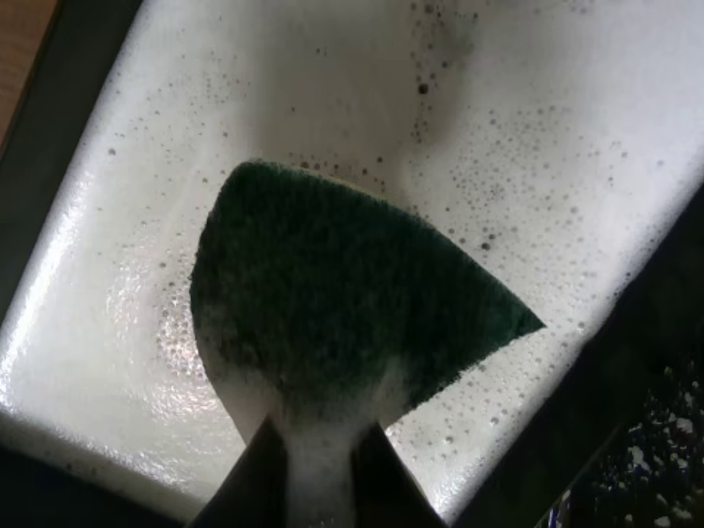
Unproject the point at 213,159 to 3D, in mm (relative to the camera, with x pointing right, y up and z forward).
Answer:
(-45, 34, 150)

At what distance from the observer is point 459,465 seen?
188mm

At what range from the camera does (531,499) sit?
165 millimetres

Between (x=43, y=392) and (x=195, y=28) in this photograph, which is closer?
(x=195, y=28)

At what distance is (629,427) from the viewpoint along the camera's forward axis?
195 millimetres

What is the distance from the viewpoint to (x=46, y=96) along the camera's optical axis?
12.9 cm

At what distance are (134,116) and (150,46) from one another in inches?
0.85

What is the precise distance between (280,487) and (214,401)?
11.0 centimetres

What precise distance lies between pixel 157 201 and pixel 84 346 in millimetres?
59

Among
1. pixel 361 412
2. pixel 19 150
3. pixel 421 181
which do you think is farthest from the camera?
pixel 421 181

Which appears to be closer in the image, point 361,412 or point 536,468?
point 361,412

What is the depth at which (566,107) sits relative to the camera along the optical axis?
156mm

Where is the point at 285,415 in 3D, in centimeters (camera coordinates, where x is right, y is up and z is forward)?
(-1.1, -2.6, 7.9)

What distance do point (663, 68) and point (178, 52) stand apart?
0.498 feet

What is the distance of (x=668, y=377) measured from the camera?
0.19m

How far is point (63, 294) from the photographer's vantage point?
15.6cm

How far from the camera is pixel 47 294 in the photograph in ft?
0.51
